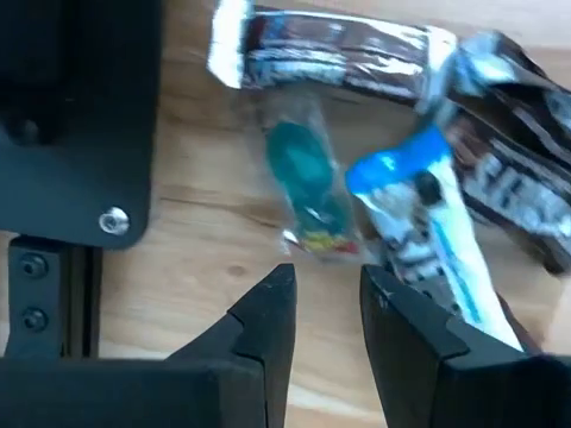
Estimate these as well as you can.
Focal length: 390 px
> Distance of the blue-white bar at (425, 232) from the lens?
around 11.8cm
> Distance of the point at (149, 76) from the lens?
around 11.9cm
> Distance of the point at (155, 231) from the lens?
around 15.2cm
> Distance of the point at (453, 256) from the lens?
around 11.8cm
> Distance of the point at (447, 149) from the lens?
around 11.9cm
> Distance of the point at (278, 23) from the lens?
around 12.0cm
